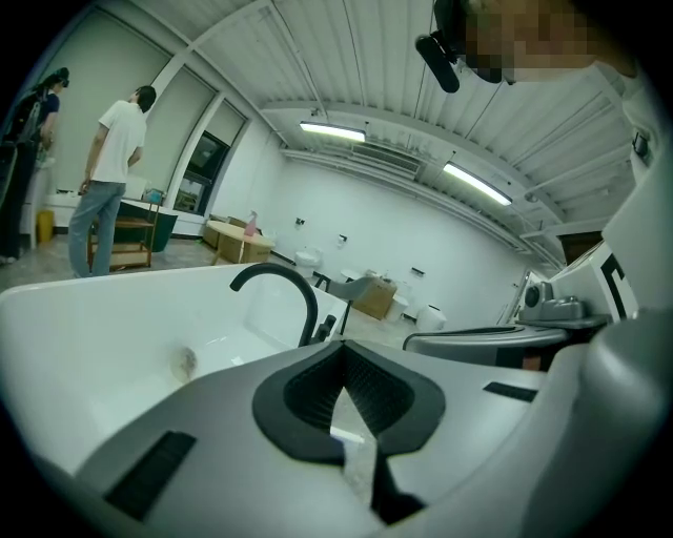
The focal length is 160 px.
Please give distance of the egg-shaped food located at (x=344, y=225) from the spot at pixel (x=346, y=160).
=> The camera can't see the egg-shaped food from here.
